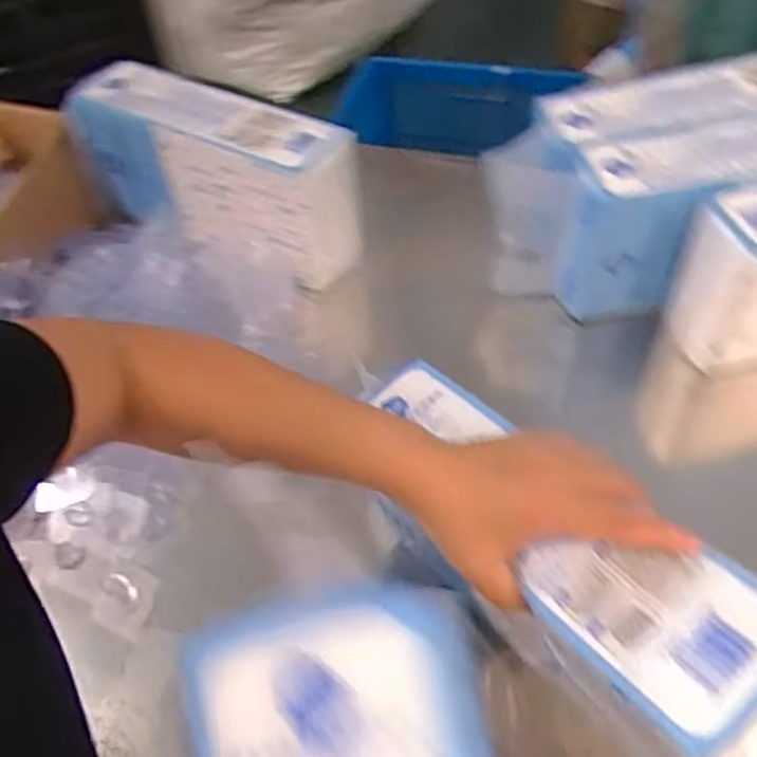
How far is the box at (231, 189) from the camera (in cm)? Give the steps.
Endpoints: (65, 103), (361, 223)
Real size ≈ 34.8 cm
Size in pixels = √((361 − 65)² + (223 − 103)²) = 319 px
Focal length ≈ 760 px
Distance = focal length × real size ÷ size in pixels = 760 × 34.8 ÷ 319 = 82.9 cm
